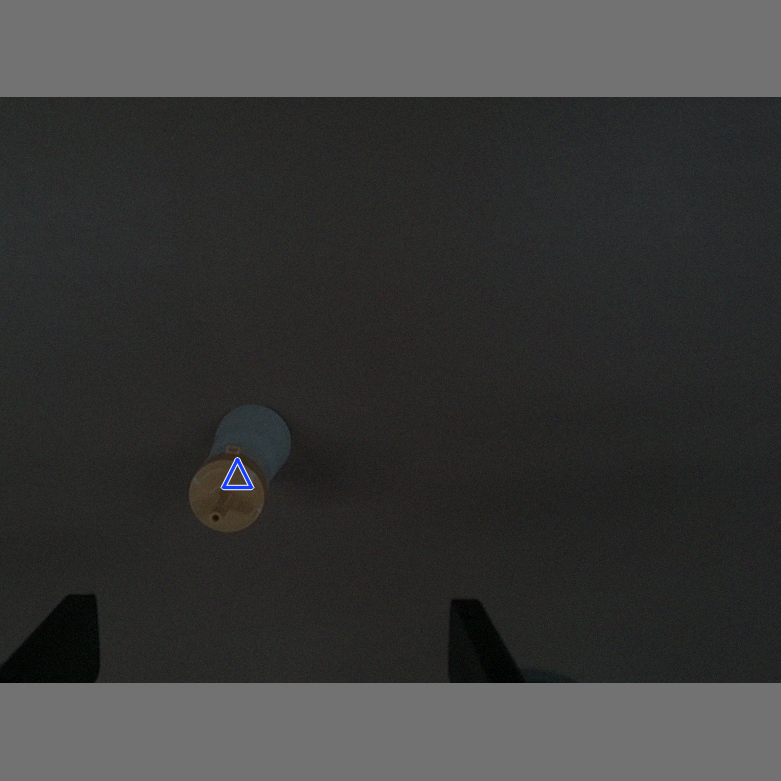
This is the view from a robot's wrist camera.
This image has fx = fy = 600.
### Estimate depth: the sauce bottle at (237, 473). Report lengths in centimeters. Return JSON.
{"estimate_cm": 40.8}

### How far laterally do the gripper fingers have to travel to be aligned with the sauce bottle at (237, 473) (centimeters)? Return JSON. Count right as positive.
{"right_cm": -4.2}

